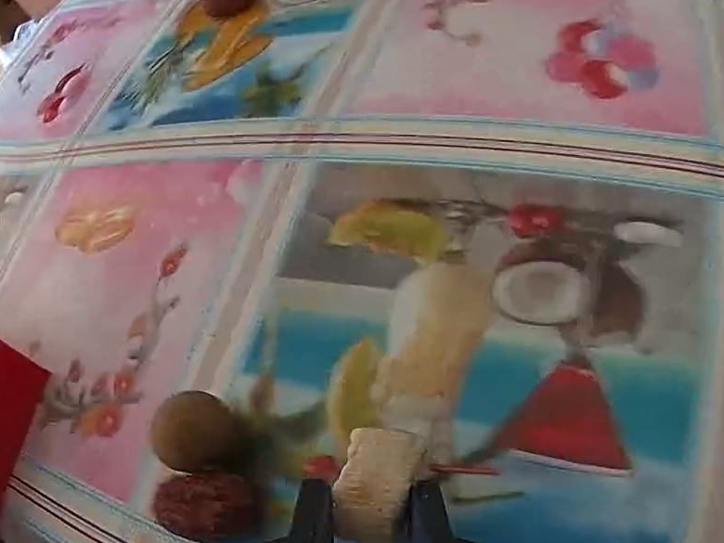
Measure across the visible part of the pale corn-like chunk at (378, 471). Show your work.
Actual span ≈ 2.6 cm
Edges: (354, 540), (394, 429)
Span in pixels = √((394 − 354)² + (540 − 429)²) = 118 px
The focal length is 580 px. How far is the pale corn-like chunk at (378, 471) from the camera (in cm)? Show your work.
Distance from the camera = focal length × actual span / span in pixels = 580 × 2.6 / 118 = 12.8 cm
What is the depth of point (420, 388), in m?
0.143
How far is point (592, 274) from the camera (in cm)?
14.0
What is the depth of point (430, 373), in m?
0.144
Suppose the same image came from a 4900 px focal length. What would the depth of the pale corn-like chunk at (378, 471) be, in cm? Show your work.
Distance from the camera = focal length × actual span / span in pixels = 4900 × 2.6 / 118 = 108.0 cm
